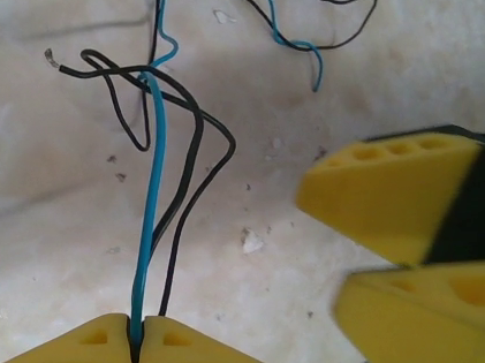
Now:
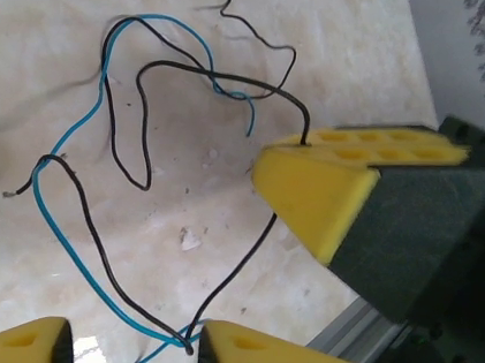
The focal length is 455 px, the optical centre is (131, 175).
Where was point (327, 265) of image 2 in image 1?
moved
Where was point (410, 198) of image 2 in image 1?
out of view
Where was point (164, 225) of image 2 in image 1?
[223, 227]
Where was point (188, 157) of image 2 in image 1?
[249, 149]
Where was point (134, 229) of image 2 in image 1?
[190, 234]
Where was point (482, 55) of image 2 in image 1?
out of view
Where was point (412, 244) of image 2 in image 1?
out of view
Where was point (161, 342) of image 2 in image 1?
hidden
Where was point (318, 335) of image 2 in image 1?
hidden
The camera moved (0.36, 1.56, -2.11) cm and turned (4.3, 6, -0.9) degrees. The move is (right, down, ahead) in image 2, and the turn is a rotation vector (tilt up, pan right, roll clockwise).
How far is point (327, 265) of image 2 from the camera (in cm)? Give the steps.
In image 1: it moved, so can't triangulate
Depth: about 14.4 cm
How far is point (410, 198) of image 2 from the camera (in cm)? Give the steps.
In image 1: out of view, so can't triangulate
Depth: about 13.2 cm
